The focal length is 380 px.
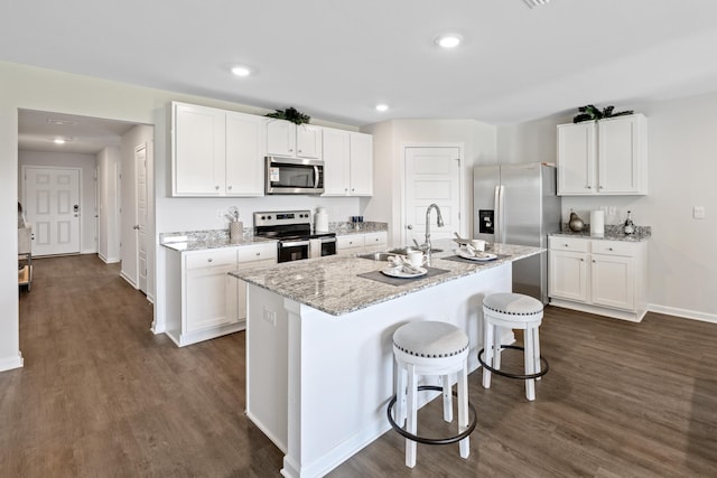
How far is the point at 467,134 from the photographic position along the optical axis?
500 cm

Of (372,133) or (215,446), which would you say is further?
(372,133)

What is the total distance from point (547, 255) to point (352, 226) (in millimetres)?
2524

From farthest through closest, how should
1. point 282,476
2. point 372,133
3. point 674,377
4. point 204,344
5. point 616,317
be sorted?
point 372,133, point 616,317, point 204,344, point 674,377, point 282,476

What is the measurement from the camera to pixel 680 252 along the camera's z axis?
412 centimetres

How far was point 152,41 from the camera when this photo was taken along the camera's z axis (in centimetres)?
257

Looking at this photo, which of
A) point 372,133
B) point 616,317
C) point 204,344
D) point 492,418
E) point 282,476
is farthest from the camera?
point 372,133

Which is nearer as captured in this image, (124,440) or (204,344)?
(124,440)

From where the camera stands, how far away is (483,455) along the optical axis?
76.0 inches

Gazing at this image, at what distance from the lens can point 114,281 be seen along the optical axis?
233 inches

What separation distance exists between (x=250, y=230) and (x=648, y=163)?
4553 millimetres

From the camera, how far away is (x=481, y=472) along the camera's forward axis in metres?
1.81

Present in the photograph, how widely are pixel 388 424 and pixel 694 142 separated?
433 centimetres

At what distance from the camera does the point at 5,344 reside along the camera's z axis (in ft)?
9.56

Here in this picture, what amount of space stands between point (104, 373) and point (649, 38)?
4.53 metres

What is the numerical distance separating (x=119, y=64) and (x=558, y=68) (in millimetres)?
3521

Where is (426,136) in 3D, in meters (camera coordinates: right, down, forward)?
(0.89, -1.36, 4.99)

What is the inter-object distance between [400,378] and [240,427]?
99 cm

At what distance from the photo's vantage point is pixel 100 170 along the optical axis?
8102mm

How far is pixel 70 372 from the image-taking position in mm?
2863

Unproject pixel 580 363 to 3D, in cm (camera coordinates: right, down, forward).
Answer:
(176, 98, 299)

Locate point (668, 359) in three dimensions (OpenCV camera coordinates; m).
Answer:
(2.49, 0.97, 3.04)

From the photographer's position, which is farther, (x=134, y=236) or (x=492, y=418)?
(x=134, y=236)
